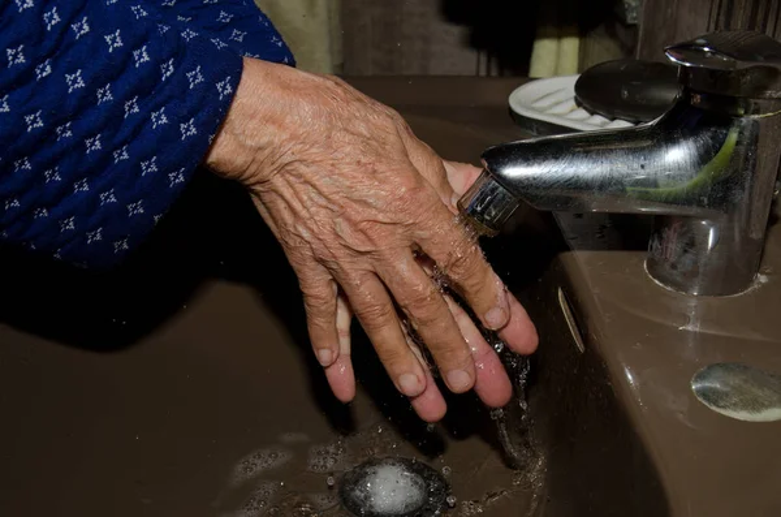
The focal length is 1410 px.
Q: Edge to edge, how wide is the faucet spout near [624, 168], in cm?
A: about 4.2 cm
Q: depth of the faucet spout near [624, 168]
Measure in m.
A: about 0.712 m
